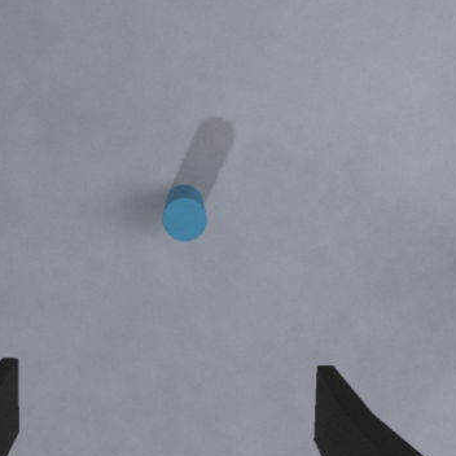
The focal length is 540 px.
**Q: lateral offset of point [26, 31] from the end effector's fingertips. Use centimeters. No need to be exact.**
Should be 14 cm left.

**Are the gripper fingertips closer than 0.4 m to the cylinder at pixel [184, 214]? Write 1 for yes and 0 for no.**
1

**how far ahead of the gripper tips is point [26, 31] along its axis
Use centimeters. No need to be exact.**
About 37 cm along the axis.

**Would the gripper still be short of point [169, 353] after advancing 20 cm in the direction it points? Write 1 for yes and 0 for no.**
1

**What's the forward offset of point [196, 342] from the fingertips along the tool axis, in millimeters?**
366 mm from the fingertips.

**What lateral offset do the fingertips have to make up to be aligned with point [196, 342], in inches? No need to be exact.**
Roughly 1 in right for point [196, 342].

